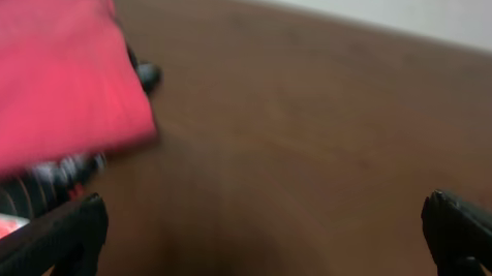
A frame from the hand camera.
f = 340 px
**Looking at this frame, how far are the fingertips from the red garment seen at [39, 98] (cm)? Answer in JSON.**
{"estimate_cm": 19.7}

